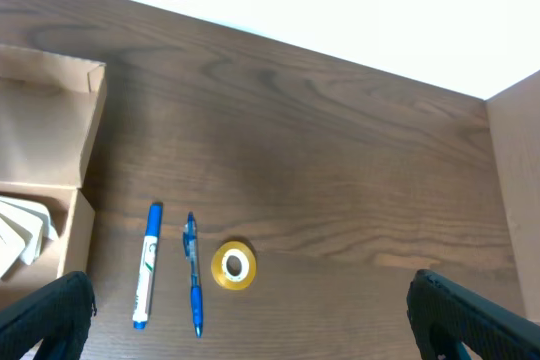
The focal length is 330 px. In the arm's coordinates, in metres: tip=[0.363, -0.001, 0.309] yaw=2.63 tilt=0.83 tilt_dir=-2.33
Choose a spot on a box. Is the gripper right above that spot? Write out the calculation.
Box: at (18, 96)
Where the gripper would land: (177, 301)
Error right in the picture ≈ -0.184 m
Error up in the picture ≈ 0.196 m
Picture right, in the arm's axes = (cos(yaw), sin(yaw)) = (cos(2.63), sin(2.63)) = (-0.872, 0.490)
Picture up, in the arm's axes = (-sin(yaw), cos(yaw)) = (-0.490, -0.872)
Move = error right × picture right + error up × picture up = -0.184 × (-0.872, 0.490) + 0.196 × (-0.490, -0.872) = (0.064, -0.261) m
Goal = tip + move = (0.363, -0.001) + (0.064, -0.261) = (0.427, -0.262) m
Length of the move = √(0.064² + (-0.261)²) = 0.269 m
Lined up (within 0.02 m)? 0.269 ≥ 0.02, so no
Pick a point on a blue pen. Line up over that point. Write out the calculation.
Blue pen: at (189, 236)
Where the gripper would land: (177, 301)
Error right in the picture ≈ 0.008 m
Error up in the picture ≈ 0.076 m
Picture right, in the arm's axes = (cos(yaw), sin(yaw)) = (cos(2.63), sin(2.63)) = (-0.872, 0.490)
Picture up, in the arm's axes = (-sin(yaw), cos(yaw)) = (-0.490, -0.872)
Move = error right × picture right + error up × picture up = 0.008 × (-0.872, 0.490) + 0.076 × (-0.490, -0.872) = (-0.044, -0.062) m
Goal = tip + move = (0.363, -0.001) + (-0.044, -0.062) = (0.319, -0.063) m
Length of the move = √((-0.044)² + (-0.062)²) = 0.076 m
Lined up already (within 0.02 m)? 0.076 ≥ 0.02, so no
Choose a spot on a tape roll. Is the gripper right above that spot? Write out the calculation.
Tape roll: at (234, 249)
Where the gripper would land: (177, 301)
Error right in the picture ≈ 0.063 m
Error up in the picture ≈ 0.062 m
Picture right, in the arm's axes = (cos(yaw), sin(yaw)) = (cos(2.63), sin(2.63)) = (-0.872, 0.490)
Picture up, in the arm's axes = (-sin(yaw), cos(yaw)) = (-0.490, -0.872)
Move = error right × picture right + error up × picture up = 0.063 × (-0.872, 0.490) + 0.062 × (-0.490, -0.872) = (-0.085, -0.023) m
Goal = tip + move = (0.363, -0.001) + (-0.085, -0.023) = (0.278, -0.024) m
Length of the move = √((-0.085)² + (-0.023)²) = 0.088 m
Lined up (within 0.02 m)? 0.088 ≥ 0.02, so no
